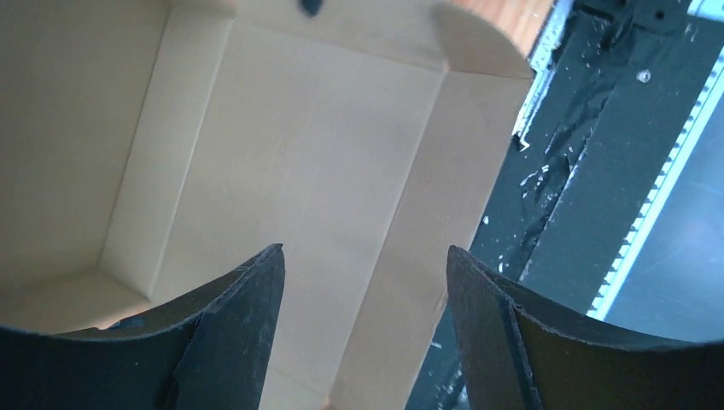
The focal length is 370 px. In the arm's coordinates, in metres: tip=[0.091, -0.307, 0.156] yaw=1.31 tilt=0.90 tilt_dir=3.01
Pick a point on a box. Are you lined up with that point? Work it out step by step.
Box: pixel (227, 127)
Spot straight below the gripper: (394, 231)
Offset right in the picture: about -0.141 m
Offset up in the picture: about 0.083 m
Picture right, in the arm's axes = (cos(yaw), sin(yaw)) = (cos(1.31), sin(1.31)) = (0.258, 0.966)
Picture up, in the arm's axes = (-sin(yaw), cos(yaw)) = (-0.966, 0.258)
Move = offset right * picture right + offset up * picture up = -0.141 * (0.258, 0.966) + 0.083 * (-0.966, 0.258) = (-0.117, -0.115) m
New position = tip + move = (0.091, -0.307) + (-0.117, -0.115) = (-0.026, -0.422) m
Distance to move = sqrt((-0.117)^2 + (-0.115)^2) = 0.164 m
Lined up (within 0.02 m)? 0.164 >= 0.02, so no
